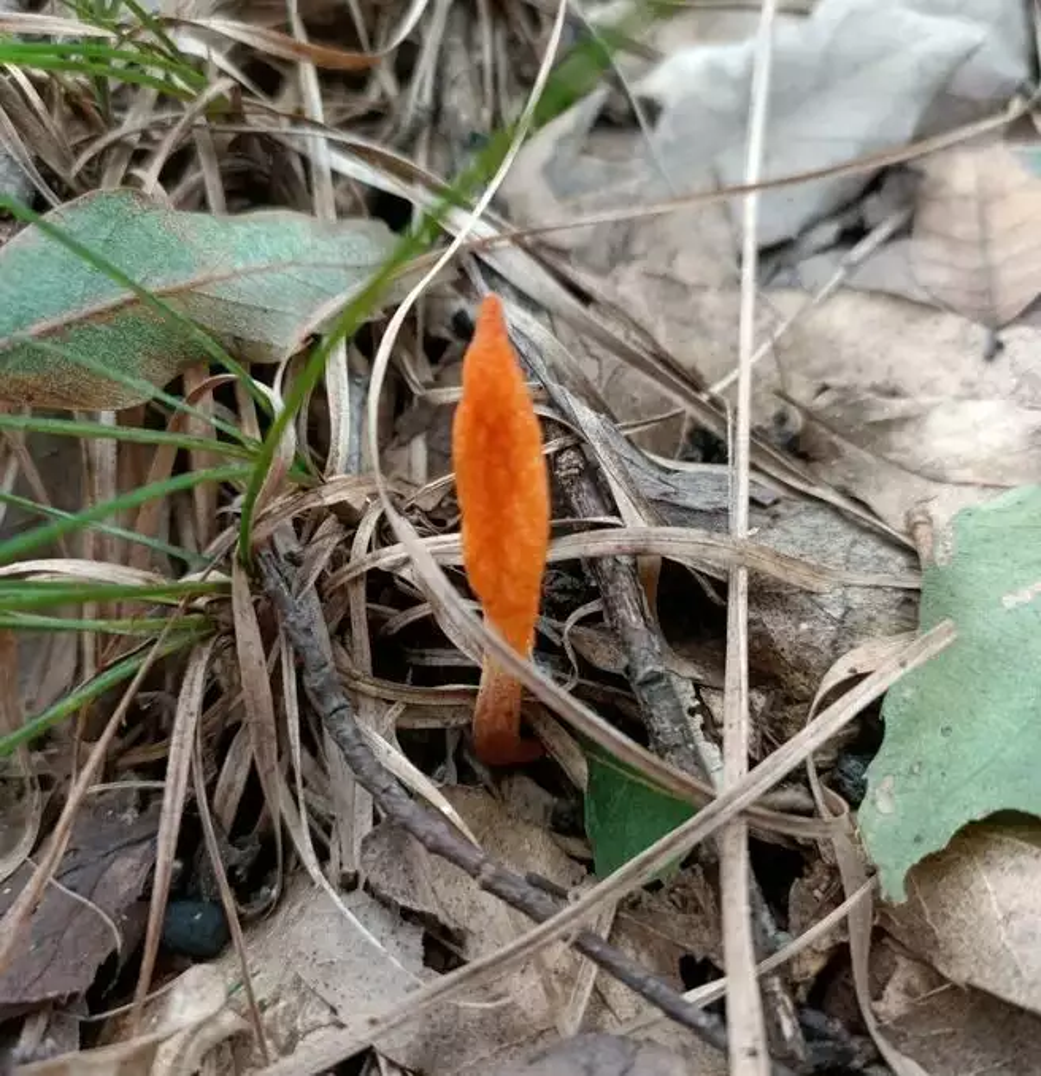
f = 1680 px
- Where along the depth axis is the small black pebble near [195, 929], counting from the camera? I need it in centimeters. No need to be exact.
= 15
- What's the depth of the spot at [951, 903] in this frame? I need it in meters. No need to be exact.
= 0.14
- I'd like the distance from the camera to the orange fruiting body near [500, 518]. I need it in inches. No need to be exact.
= 5
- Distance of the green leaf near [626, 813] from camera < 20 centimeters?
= yes
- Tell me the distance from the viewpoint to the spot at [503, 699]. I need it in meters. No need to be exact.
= 0.15
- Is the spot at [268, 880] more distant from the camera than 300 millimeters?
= no
